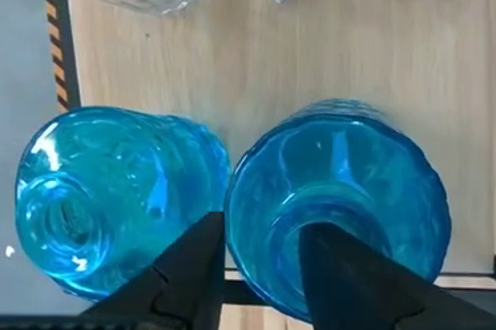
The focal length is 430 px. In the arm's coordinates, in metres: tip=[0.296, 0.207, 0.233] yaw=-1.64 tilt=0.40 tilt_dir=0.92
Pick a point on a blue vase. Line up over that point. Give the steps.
Blue vase: at (334, 168)
Going straight down, the gripper lands at: (268, 231)
Error right in the image ~ 0.015 m
Error up in the image ~ 0.016 m
Image right, in the arm's axes = (cos(yaw), sin(yaw)) = (cos(-1.64), sin(-1.64)) = (-0.069, -0.998)
Image up, in the arm's axes = (-sin(yaw), cos(yaw)) = (0.998, -0.069)
Move = error right * image right + error up * image up = 0.015 * (-0.069, -0.998) + 0.016 * (0.998, -0.069) = (0.015, -0.016) m
Goal = tip + move = (0.296, 0.207) + (0.015, -0.016) = (0.311, 0.191) m
Distance to move = sqrt(0.015**2 + (-0.016)**2) = 0.022 m
Lined up to begin with (within 0.02 m)? 0.022 >= 0.02, so no
